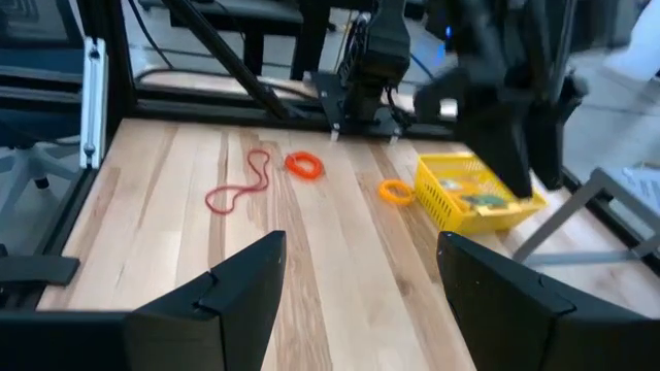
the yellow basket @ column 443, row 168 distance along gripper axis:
36.5 cm
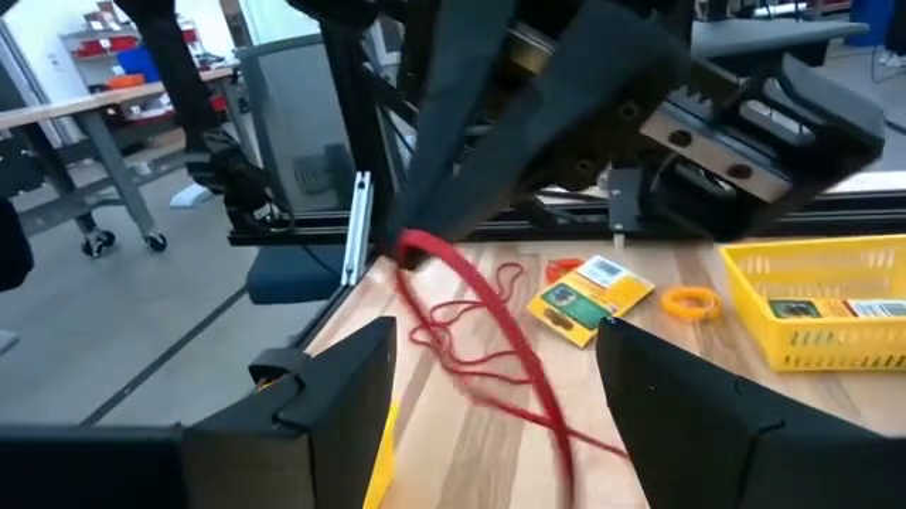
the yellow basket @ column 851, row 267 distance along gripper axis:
26.5 cm
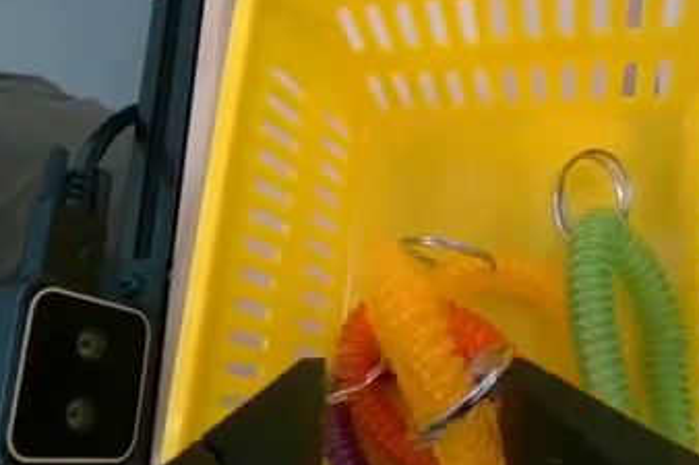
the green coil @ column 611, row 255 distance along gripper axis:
4.4 cm
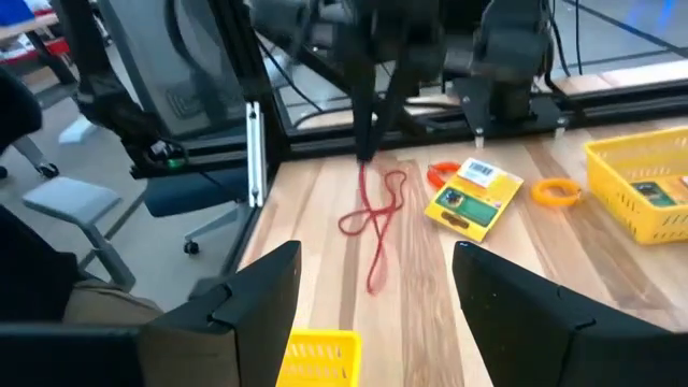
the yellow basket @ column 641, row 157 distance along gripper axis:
26.7 cm
